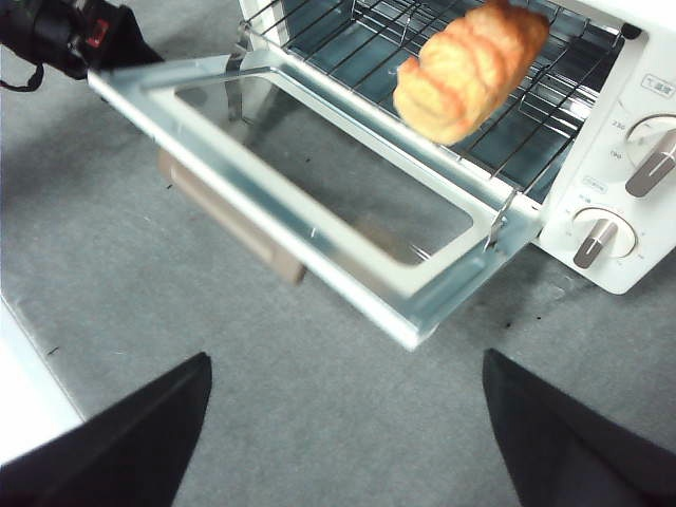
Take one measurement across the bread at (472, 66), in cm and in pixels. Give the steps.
Real size ≈ 6.0 cm
Edges: (439, 31), (504, 101)
Apparent size = sqrt((504 - 439)^2 + (101 - 31)^2) = 96 px
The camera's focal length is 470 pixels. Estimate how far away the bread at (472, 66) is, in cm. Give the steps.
Depth = focal length * real size / apparent size = 470 * 6.0 / 96 = 29.4 cm
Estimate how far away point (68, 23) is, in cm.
33.9
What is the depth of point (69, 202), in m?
0.425
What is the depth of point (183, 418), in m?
0.104
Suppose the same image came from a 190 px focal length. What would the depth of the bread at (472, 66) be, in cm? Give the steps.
Depth = focal length * real size / apparent size = 190 * 6.0 / 96 = 11.9 cm
